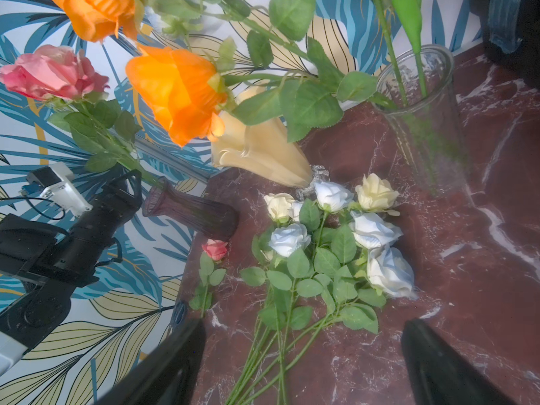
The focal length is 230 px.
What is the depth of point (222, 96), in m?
0.172
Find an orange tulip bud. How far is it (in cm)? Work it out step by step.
Location: (170, 75)
Edges: (152, 111), (214, 67)
Size in pixels = √((214 − 152)² + (111 − 67)²) = 76 px
Real size ≈ 5.1 cm
Depth = focal length × real size ÷ size in pixels = 230 × 5.1 ÷ 76 = 15.4 cm
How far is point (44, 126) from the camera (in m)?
0.602
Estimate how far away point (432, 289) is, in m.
0.319
